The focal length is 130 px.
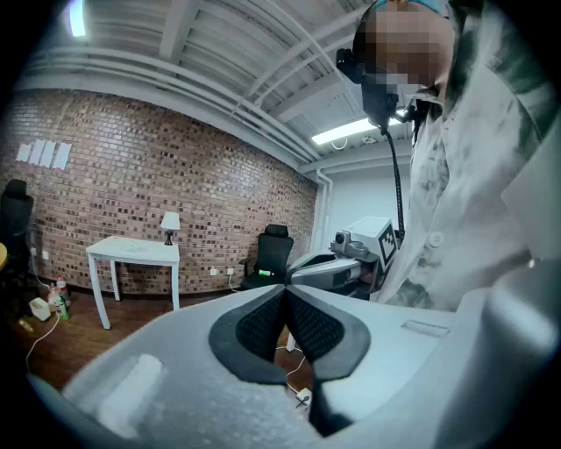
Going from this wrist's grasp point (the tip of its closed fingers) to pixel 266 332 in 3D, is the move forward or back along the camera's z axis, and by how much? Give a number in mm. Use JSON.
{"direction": "back", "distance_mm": 33}

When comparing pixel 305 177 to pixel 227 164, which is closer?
pixel 227 164

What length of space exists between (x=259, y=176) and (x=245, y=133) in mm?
733

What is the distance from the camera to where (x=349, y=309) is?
2.69 inches

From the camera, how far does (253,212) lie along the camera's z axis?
2071mm

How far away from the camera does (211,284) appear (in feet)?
5.421

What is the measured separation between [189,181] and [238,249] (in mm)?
1156

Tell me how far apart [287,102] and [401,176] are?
7.534 feet

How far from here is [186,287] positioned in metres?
1.412

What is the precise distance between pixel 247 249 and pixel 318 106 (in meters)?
2.471

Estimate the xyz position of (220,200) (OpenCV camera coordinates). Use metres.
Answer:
(-0.835, -0.292, 1.695)

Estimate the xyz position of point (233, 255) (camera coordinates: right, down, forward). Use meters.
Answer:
(-0.716, 0.505, 1.870)

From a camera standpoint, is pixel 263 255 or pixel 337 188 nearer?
pixel 263 255

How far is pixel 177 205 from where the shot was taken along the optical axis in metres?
1.327

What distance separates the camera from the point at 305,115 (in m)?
1.796

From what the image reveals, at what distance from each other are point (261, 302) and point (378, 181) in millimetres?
2912

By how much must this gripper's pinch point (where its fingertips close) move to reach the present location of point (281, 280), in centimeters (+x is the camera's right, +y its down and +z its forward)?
(-0.8, 72.6, 156.3)

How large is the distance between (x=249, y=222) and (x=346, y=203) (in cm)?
193.0

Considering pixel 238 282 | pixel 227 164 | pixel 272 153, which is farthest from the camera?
pixel 272 153

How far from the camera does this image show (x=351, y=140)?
7.150 ft

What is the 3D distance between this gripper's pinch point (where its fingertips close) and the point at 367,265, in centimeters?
13.5

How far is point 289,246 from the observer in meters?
1.835

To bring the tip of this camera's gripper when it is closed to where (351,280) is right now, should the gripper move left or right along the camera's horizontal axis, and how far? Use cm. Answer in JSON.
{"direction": "right", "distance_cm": 8.9}

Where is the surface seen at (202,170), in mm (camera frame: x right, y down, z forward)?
(-1014, -659, 1494)

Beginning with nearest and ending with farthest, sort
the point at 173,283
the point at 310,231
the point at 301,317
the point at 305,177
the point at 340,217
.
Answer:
the point at 301,317
the point at 173,283
the point at 340,217
the point at 305,177
the point at 310,231

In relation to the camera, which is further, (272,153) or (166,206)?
(272,153)

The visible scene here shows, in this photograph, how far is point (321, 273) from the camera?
0.152 m
